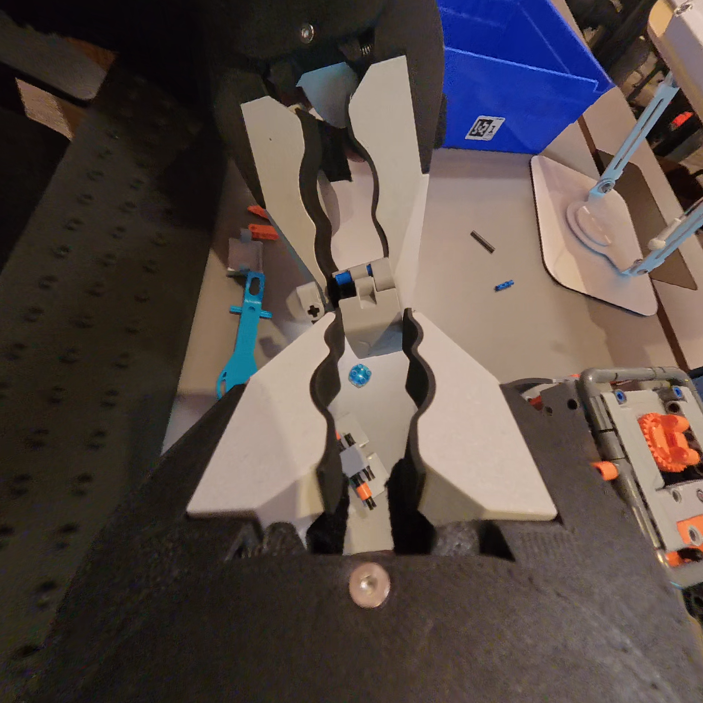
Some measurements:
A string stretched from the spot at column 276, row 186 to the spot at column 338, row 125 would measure 1.8 in.
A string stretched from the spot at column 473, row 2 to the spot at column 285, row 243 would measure 21.0 in.
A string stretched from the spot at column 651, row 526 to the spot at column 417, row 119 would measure 7.6 in.
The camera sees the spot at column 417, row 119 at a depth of 5.1 in.
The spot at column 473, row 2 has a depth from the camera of 17.3 in.
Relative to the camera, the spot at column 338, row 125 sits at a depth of 6.5 in.
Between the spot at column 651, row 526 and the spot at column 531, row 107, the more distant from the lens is the spot at column 531, row 107.
